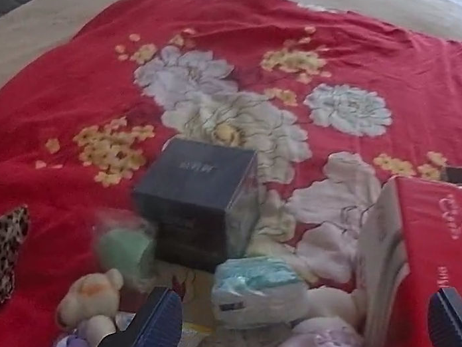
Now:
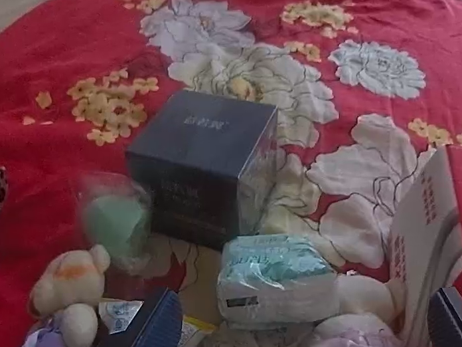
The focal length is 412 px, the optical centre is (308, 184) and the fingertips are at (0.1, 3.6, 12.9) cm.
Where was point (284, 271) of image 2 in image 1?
[264, 282]
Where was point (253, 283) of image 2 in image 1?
[240, 291]
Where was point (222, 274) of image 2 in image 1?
[215, 287]
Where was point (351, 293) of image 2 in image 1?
[319, 300]
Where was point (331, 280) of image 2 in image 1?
[301, 288]
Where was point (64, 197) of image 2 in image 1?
[79, 230]
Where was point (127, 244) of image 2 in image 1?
[136, 268]
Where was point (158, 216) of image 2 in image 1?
[161, 244]
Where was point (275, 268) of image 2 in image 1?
[256, 280]
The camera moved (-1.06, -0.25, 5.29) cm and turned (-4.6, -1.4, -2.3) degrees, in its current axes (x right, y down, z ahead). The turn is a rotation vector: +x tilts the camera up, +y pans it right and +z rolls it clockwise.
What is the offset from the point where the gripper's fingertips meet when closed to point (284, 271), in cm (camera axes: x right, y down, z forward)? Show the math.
In image 1: (264, 282)
Lens distortion: small
Corrected for the turn = (264, 282) rotated by (4.6, 1.4, 2.3) degrees = (272, 246)
Parallax in y = 246 − 271 = -25 px
Pixels from centre = 246 − 184 = 62 px
Depth = (focal length × move down − pixels from centre × move ahead) / parallax = (412 × (-0.25) − 62 × 5.29) / (-25) = (-103 − 327.98) / (-25) = -430.98 / (-25) = 17.2 cm
Right of the camera = (x − centre x) × depth / focal length = (284 − 308) × 17.2 / 412 = -1.0 cm
Down from the camera = (y − centre y) × depth / focal length = (271 − 184) × 17.2 / 412 = 3.6 cm
From the fingertips = (right, down, depth) − fingertips = (-1.0, 3.6, 17.2) − (0.1, 3.6, 12.9) = (-1.1, 0.0, 4.3) cm
Between the fingers? no
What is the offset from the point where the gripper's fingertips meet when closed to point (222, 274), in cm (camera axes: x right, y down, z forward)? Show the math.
In image 1: (215, 287)
Lens distortion: small
Corrected for the turn = (215, 287) rotated by (4.6, 1.4, 2.3) degrees = (224, 249)
Parallax in y = 249 − 274 = -25 px
Pixels from centre = 249 − 184 = 65 px
Depth = (focal length × move down − pixels from centre × move ahead) / parallax = (412 × (-0.25) − 65 × 5.29) / (-25) = (-103 − 343.85) / (-25) = -446.85 / (-25) = 17.9 cm
Right of the camera ≈ -3.9 cm
Down from the camera ≈ 4.0 cm
From the fingertips = (right, down, depth) − fingertips = (-3.9, 4.0, 17.9) − (0.1, 3.6, 12.9) = (-4.0, 0.4, 5.0) cm
Between the fingers? no
